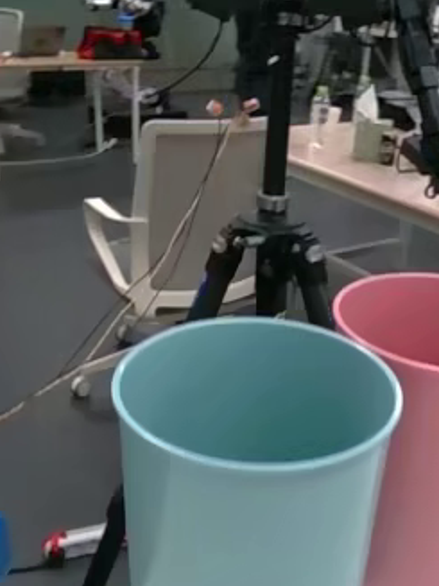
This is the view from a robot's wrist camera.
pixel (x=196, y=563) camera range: 362 mm
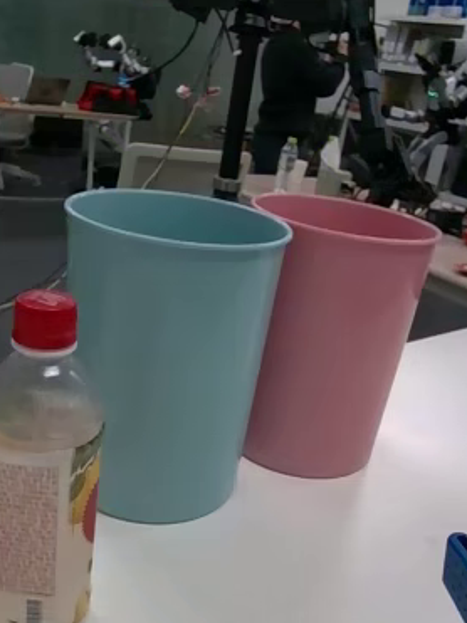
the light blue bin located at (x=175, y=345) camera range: 435 mm
